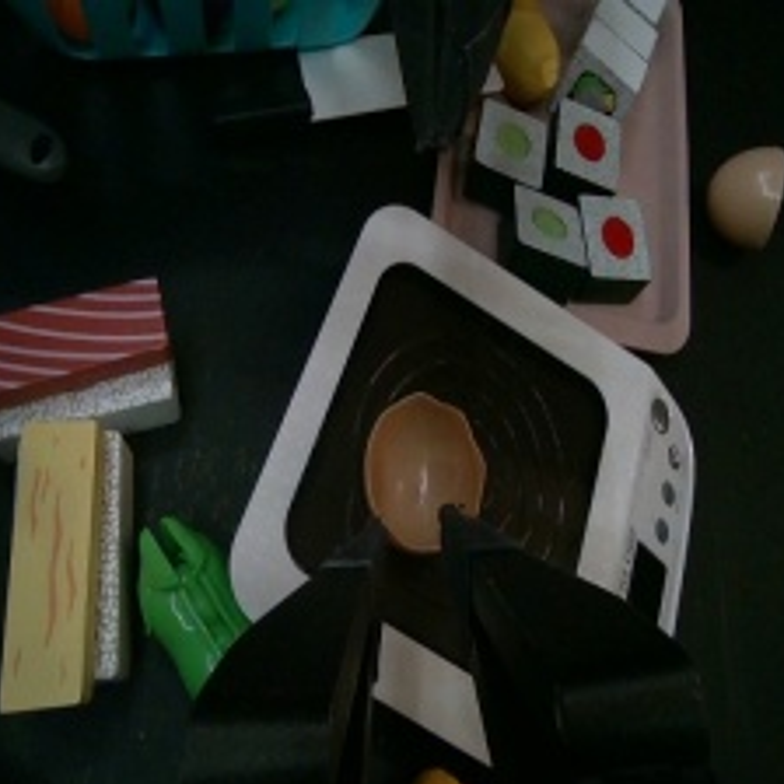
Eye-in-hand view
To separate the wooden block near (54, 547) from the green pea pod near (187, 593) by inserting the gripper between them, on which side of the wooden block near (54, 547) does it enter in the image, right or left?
Right.
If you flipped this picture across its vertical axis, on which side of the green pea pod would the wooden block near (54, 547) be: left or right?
Right.
